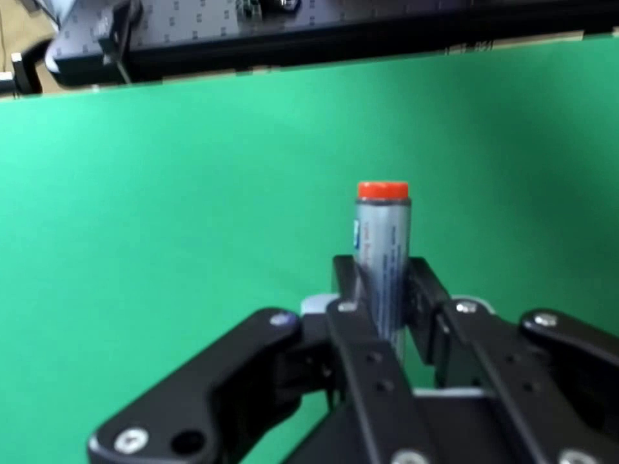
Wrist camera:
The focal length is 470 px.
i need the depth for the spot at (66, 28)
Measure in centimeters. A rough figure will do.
approx. 51 cm

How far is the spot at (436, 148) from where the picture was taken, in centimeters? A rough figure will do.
approx. 35 cm

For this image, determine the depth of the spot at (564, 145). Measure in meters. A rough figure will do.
approx. 0.34 m

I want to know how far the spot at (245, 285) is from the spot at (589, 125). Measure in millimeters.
approx. 267 mm

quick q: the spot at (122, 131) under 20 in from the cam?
yes

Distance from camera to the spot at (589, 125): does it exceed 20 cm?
yes

